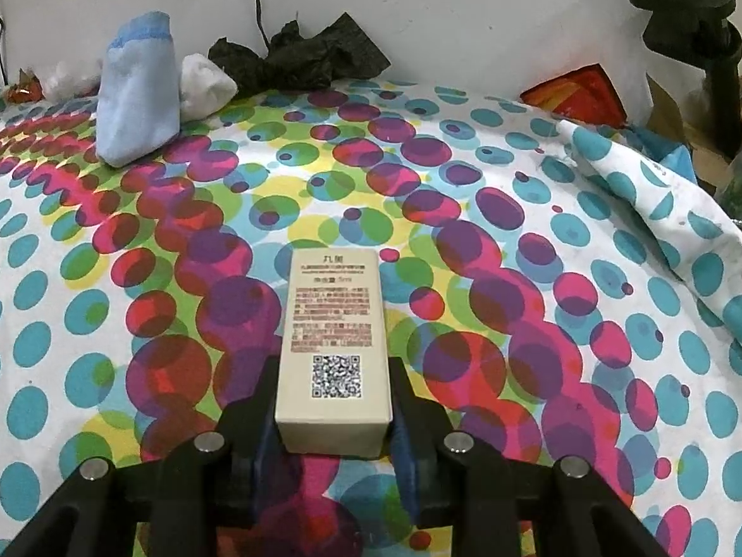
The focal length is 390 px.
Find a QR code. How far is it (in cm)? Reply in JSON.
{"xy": [337, 377], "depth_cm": 9.9}
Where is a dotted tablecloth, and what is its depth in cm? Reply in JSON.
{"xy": [23, 334], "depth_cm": 13.8}
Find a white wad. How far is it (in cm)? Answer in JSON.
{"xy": [207, 82], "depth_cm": 21.4}
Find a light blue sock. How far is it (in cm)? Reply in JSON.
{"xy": [137, 100], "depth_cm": 19.6}
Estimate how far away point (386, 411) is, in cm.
9.1
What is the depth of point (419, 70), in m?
0.27
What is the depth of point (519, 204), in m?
0.19
